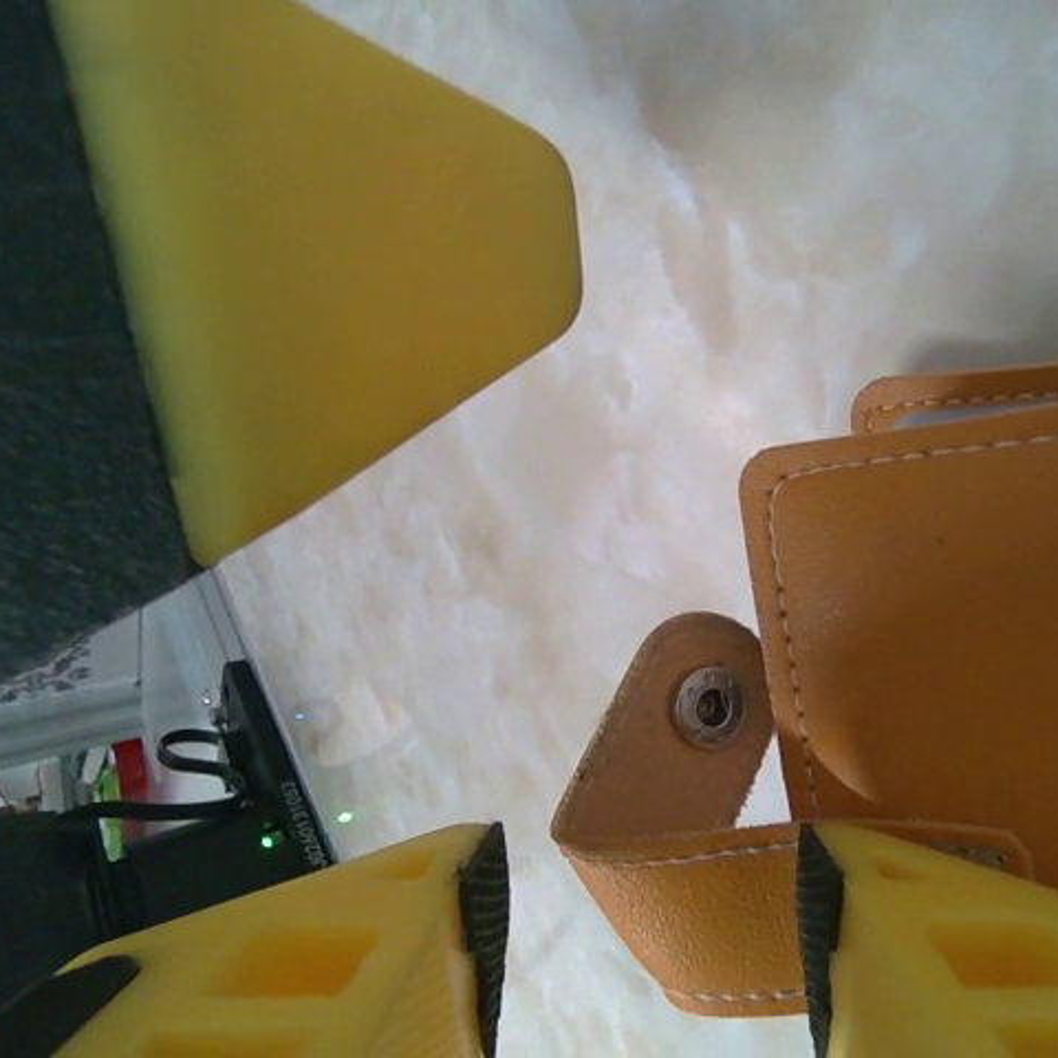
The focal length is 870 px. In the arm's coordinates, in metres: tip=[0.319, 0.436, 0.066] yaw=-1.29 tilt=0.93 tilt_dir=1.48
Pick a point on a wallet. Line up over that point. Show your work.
Wallet: pixel (1052, 655)
Spot straight below the gripper: (654, 866)
Gap right in the image ≈ 0.028 m
Gap up in the image ≈ 0.024 m
Image right, in the arm's axes = (cos(yaw), sin(yaw)) = (cos(-1.29), sin(-1.29)) = (0.277, -0.961)
Image up, in the arm's axes = (-sin(yaw), cos(yaw)) = (0.961, 0.277)
Move = gap right × image right + gap up × image up = 0.028 × (0.277, -0.961) + 0.024 × (0.961, 0.277) = (0.031, -0.020) m
Target = tip + move = (0.319, 0.436) + (0.031, -0.020) = (0.350, 0.416) m
Distance to move = √(0.031² + (-0.020)²) = 0.037 m
Lined up already (within 0.02 m)? 0.037 ≥ 0.02, so no
